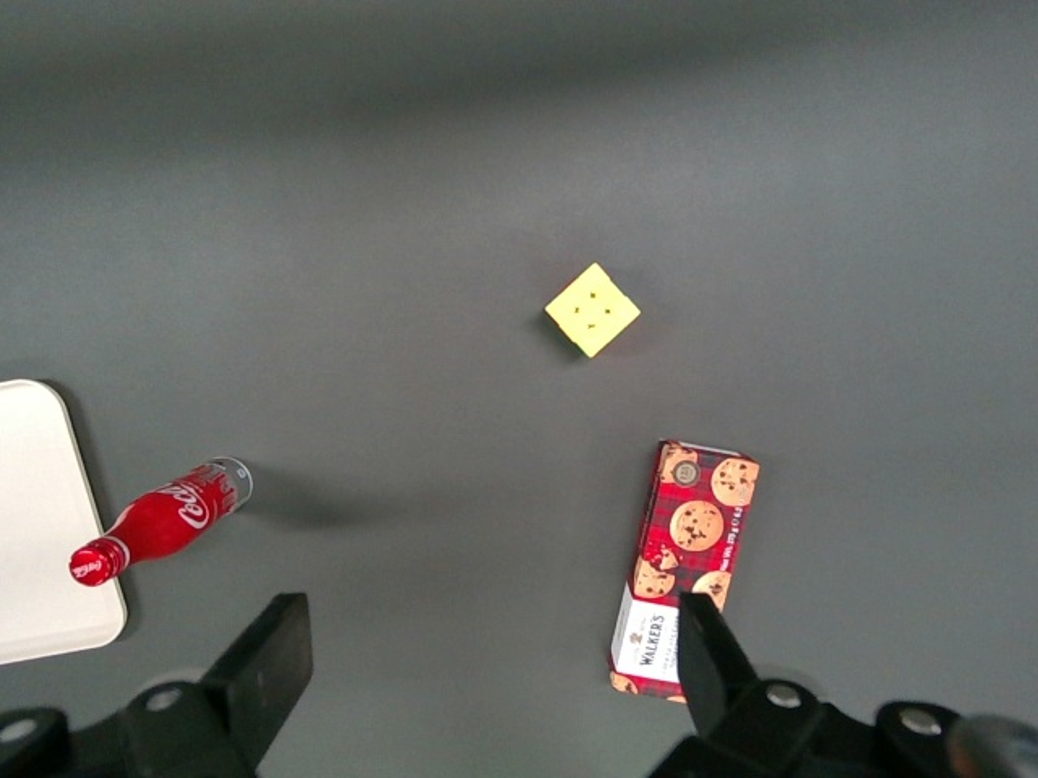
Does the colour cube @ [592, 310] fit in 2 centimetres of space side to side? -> nope
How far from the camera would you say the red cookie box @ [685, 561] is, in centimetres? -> 56.1 centimetres
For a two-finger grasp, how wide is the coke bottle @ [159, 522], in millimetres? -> 52 millimetres
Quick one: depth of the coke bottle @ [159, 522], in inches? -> 18.2 inches
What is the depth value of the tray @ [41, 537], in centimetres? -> 59.6 centimetres
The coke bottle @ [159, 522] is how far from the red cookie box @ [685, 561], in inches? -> 17.0 inches
